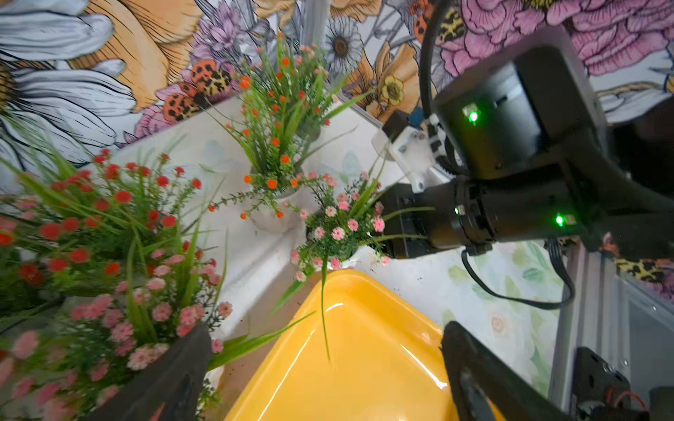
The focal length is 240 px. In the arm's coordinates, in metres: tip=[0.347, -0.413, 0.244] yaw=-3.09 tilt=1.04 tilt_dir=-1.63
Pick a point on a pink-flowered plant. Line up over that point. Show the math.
Pink-flowered plant: at (156, 320)
Where the gripper would land: (295, 354)
Gap right in the image ~ -0.102 m
Gap up in the image ~ 0.014 m
Image right, in the arm's axes = (cos(yaw), sin(yaw)) = (cos(-3.09), sin(-3.09)) = (-0.999, -0.052)
Image up, in the arm's axes = (-sin(yaw), cos(yaw)) = (0.052, -0.999)
Move = gap right * image right + gap up * image up = -0.102 * (-0.999, -0.052) + 0.014 * (0.052, -0.999) = (0.103, -0.009) m
Goal = tip + move = (0.347, -0.413) + (0.103, -0.009) = (0.450, -0.422) m
Distance to move = sqrt(0.103**2 + (-0.009)**2) = 0.103 m
Lined up to begin with (within 0.02 m)? 0.103 >= 0.02, so no
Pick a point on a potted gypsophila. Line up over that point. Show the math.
Potted gypsophila: at (281, 120)
Where the gripper would land: (295, 354)
Gap right in the image ~ -0.042 m
Gap up in the image ~ 0.223 m
Image right, in the arm's axes = (cos(yaw), sin(yaw)) = (cos(-3.09), sin(-3.09)) = (-0.999, -0.052)
Image up, in the arm's axes = (-sin(yaw), cos(yaw)) = (0.052, -0.999)
Move = gap right * image right + gap up * image up = -0.042 * (-0.999, -0.052) + 0.223 * (0.052, -0.999) = (0.054, -0.221) m
Goal = tip + move = (0.347, -0.413) + (0.054, -0.221) = (0.401, -0.634) m
Distance to move = sqrt(0.054**2 + (-0.221)**2) = 0.228 m
Lined up to begin with (within 0.02 m)? 0.228 >= 0.02, so no
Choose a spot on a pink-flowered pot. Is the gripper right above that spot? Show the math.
Pink-flowered pot: at (339, 233)
Where the gripper would land: (295, 354)
Gap right in the image ~ 0.024 m
Gap up in the image ~ 0.086 m
Image right, in the arm's axes = (cos(yaw), sin(yaw)) = (cos(-3.09), sin(-3.09)) = (-0.999, -0.052)
Image up, in the arm's axes = (-sin(yaw), cos(yaw)) = (0.052, -0.999)
Move = gap right * image right + gap up * image up = 0.024 * (-0.999, -0.052) + 0.086 * (0.052, -0.999) = (-0.020, -0.087) m
Goal = tip + move = (0.347, -0.413) + (-0.020, -0.087) = (0.327, -0.500) m
Distance to move = sqrt((-0.020)**2 + (-0.087)**2) = 0.089 m
Lined up (within 0.02 m)? 0.089 >= 0.02, so no
